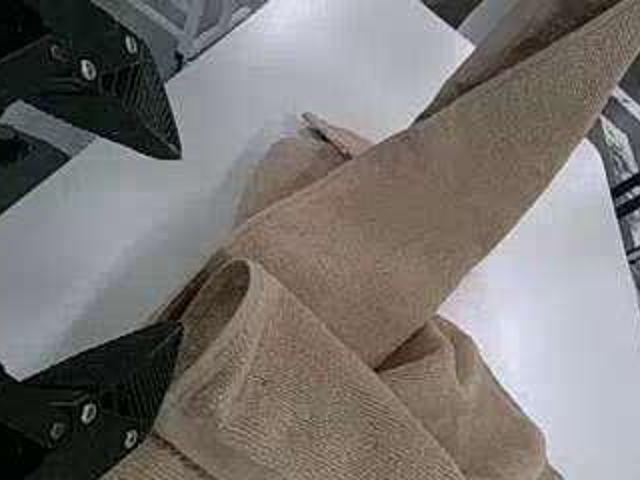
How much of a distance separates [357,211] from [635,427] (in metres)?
0.377

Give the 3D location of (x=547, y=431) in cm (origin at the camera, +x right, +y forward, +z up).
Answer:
(19.5, 36.2, -16.4)

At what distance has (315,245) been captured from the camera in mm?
288

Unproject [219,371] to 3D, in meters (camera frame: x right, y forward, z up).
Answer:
(-0.046, 0.203, -0.060)

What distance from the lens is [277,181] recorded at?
1.054 ft

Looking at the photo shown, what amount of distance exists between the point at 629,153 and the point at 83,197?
463.1 centimetres

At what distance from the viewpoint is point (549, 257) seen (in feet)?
1.691

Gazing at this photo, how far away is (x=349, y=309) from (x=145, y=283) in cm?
12.5

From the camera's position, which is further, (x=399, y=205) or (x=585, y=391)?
(x=585, y=391)

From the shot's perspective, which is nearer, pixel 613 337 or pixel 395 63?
pixel 613 337

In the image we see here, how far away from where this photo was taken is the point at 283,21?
490 millimetres

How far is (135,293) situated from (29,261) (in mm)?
55

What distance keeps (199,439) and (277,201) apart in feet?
0.544

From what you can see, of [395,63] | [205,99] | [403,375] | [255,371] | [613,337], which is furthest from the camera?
[395,63]

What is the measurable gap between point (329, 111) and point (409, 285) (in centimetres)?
21.7

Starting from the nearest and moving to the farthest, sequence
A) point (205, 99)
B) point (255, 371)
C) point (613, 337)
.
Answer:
point (255, 371)
point (205, 99)
point (613, 337)

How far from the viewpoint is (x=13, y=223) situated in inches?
9.62

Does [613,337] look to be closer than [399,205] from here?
No

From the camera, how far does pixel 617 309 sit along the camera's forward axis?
20.67 inches

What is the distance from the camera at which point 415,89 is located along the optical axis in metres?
0.561

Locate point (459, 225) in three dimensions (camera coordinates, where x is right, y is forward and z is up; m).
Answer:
(0.099, 0.303, 0.011)

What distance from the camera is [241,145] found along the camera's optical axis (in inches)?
13.87

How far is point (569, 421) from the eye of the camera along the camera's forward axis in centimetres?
38.0
